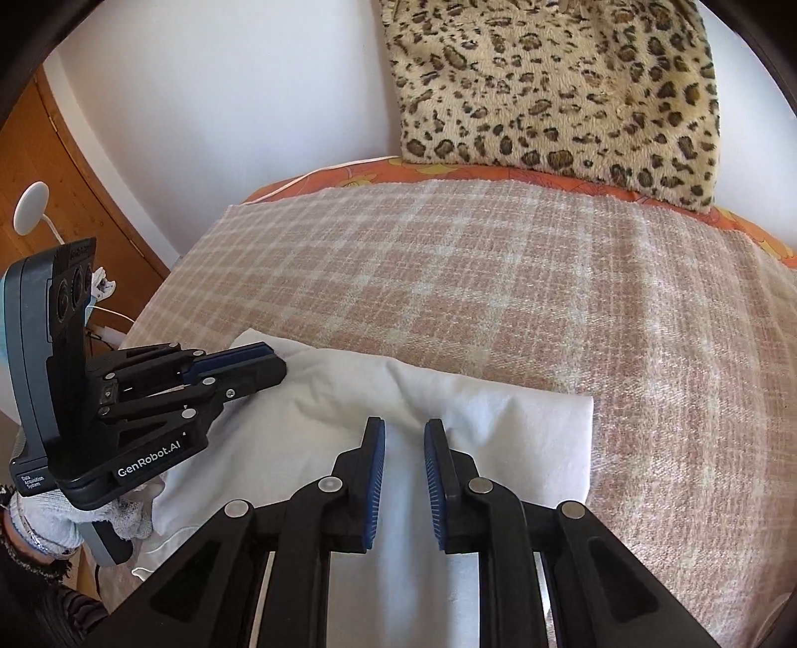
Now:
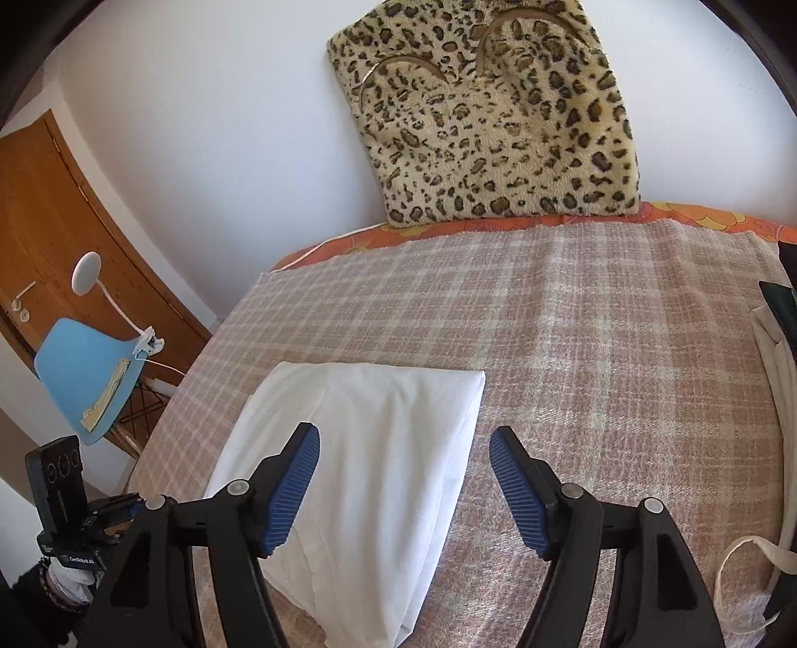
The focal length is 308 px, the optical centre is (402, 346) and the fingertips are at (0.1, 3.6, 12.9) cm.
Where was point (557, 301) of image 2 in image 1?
[659, 302]
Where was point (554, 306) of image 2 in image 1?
[657, 309]
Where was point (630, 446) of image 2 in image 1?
[731, 509]
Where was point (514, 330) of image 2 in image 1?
[613, 333]
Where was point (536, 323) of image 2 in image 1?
[642, 329]
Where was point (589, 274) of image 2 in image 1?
[682, 274]
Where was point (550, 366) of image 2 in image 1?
[663, 396]
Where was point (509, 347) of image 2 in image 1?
[610, 358]
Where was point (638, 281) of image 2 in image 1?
[730, 298]
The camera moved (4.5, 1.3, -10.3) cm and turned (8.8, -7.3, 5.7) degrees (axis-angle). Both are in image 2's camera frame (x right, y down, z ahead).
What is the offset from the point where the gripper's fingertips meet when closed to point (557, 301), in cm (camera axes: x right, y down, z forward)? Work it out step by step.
Match in image 1: (659, 302)
Lens distortion: too large to triangulate
Estimated depth: about 22.2 cm
Right of the camera: about 12.4 cm
Down from the camera: about -3.6 cm
From the fingertips = (right, down, depth) - fingertips = (12.4, -3.6, 22.2) - (0.1, 3.6, 12.9) = (12.3, -7.2, 9.3) cm
If I closed now, would that point be between the fingertips? no
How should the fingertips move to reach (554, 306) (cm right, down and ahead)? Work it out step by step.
Match in image 1: (657, 309)
Lens distortion: too large to triangulate
Estimated depth: about 22.0 cm
Right of the camera: about 11.9 cm
Down from the camera: about -3.1 cm
From the fingertips = (right, down, depth) - fingertips = (11.9, -3.1, 22.0) - (0.1, 3.6, 12.9) = (11.8, -6.7, 9.1) cm
If I closed now, would that point be between the fingertips? no
